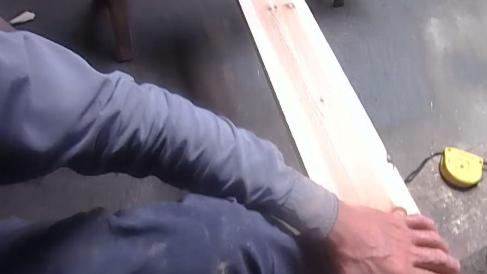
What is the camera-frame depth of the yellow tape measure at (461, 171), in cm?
49.5
